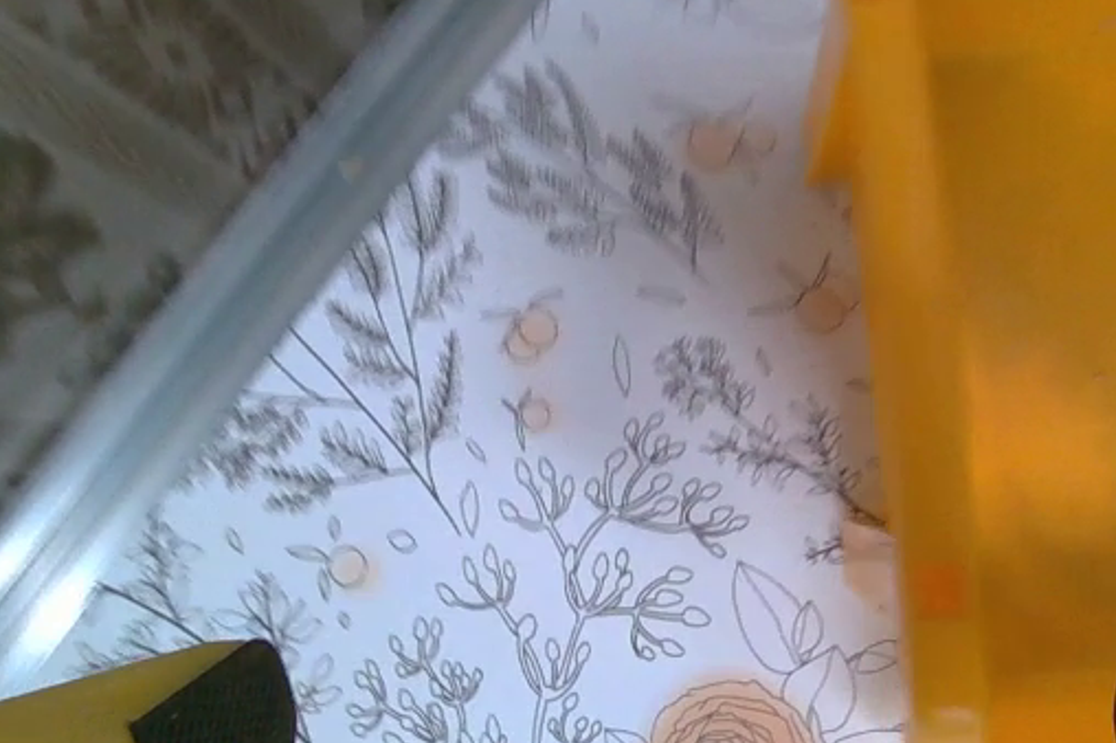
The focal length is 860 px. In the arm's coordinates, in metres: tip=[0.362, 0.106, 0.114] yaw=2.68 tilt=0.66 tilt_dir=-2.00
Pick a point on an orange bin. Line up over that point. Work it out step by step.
Orange bin: at (1095, 108)
Spot straight below the gripper: (709, 608)
Gap right in the image ≈ 0.093 m
Gap up in the image ≈ 0.113 m
Image right, in the arm's axes = (cos(yaw), sin(yaw)) = (cos(2.68), sin(2.68)) = (-0.895, 0.445)
Image up, in the arm's axes = (-sin(yaw), cos(yaw)) = (-0.445, -0.895)
Move = gap right × image right + gap up × image up = 0.093 × (-0.895, 0.445) + 0.113 × (-0.445, -0.895) = (-0.134, -0.060) m
Target = tip + move = (0.362, 0.106) + (-0.134, -0.060) = (0.228, 0.046) m
Distance to move = √((-0.134)² + (-0.060)²) = 0.147 m
Lined up to begin with (within 0.02 m)? 0.147 ≥ 0.02, so no
